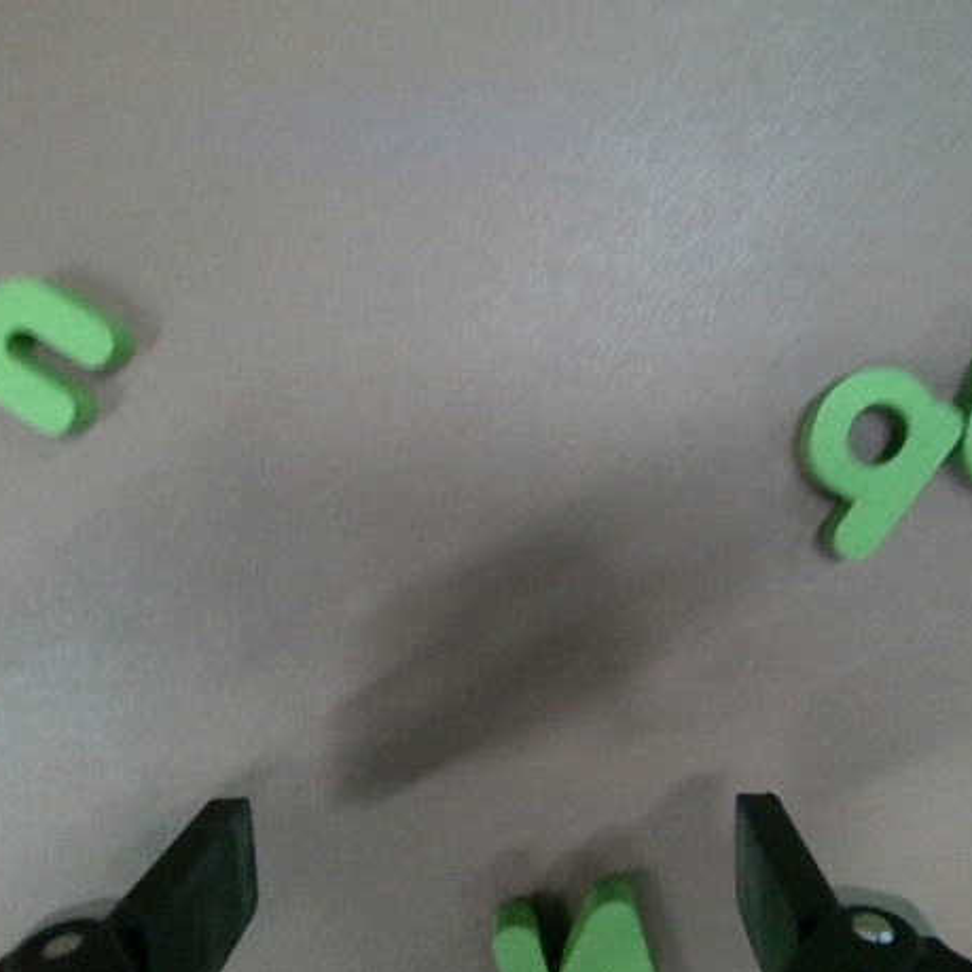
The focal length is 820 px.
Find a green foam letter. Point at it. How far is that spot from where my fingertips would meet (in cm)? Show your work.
Where the fingertips would meet: at (496, 810), depth ≈ 16.4 cm
Green foam letter: at (26, 312), depth ≈ 14.5 cm
Ahead = object depth - fingertip depth = 14.5 - 16.4 = -1.9 cm
Right of the fingertips ≈ -8.3 cm
Down from the fingertips ≈ -9.5 cm
Total distance = sqrt(ahead^2 + right^2 + down^2) = sqrt((-1.9)^2 + (-8.3)^2 + (-9.5)^2) = 12.8 cm
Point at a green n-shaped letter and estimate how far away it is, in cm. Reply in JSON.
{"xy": [604, 951], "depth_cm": 16.2}
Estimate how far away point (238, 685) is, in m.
0.16
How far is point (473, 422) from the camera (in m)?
0.15
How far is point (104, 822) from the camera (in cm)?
16.7
